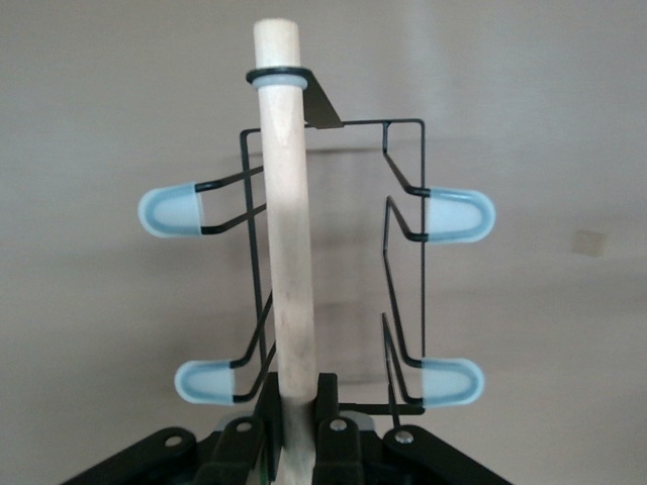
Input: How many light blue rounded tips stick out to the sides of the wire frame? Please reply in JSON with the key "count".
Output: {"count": 4}
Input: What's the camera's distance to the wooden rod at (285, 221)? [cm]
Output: Depth: 12.2 cm.
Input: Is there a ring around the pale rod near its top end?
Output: Yes, a dark ring with a pale blue lining goes around the rod near its top.
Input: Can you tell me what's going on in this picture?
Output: A pale wooden rod stands upright in front of a black wire frame whose side prongs end in light blue rounded tips. Black gripper parts with visible screws are at the bottom, around the lower part of the rod. Behind it all is a plain greyish-beige surface.
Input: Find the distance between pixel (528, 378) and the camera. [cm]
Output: Approximately 40.7 cm.
